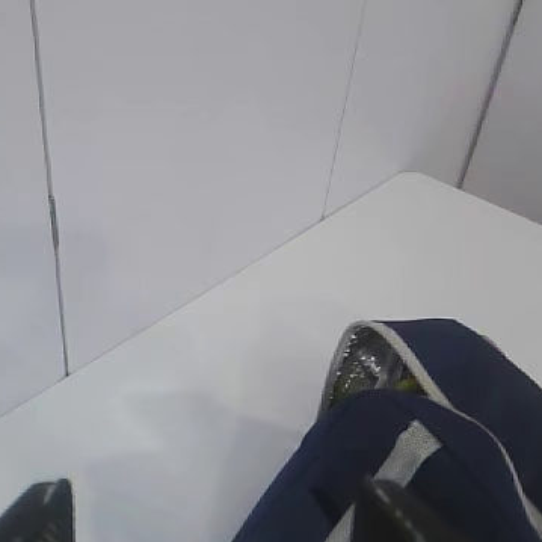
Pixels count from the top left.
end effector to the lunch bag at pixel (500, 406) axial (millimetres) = 278
